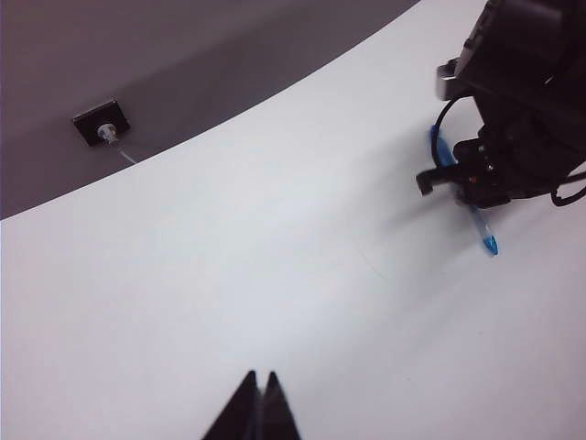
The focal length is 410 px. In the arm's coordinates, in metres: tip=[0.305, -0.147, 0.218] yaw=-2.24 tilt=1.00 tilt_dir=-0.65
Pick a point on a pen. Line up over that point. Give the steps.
Pen: pixel (485, 236)
Where the gripper would land: (292, 428)
Error right in the image ≈ 0.183 m
Error up in the image ≈ 0.170 m
Image right, in the arm's axes = (cos(yaw), sin(yaw)) = (cos(-2.24), sin(-2.24)) = (-0.620, -0.784)
Image up, in the arm's axes = (-sin(yaw), cos(yaw)) = (0.784, -0.620)
Move = error right × image right + error up × image up = 0.183 × (-0.620, -0.784) + 0.170 × (0.784, -0.620) = (0.020, -0.249) m
Goal = tip + move = (0.305, -0.147) + (0.020, -0.249) = (0.325, -0.396) m
Distance to move = √(0.020² + (-0.249)²) = 0.250 m
Lined up before the move (within 0.02 m)? 0.250 ≥ 0.02, so no
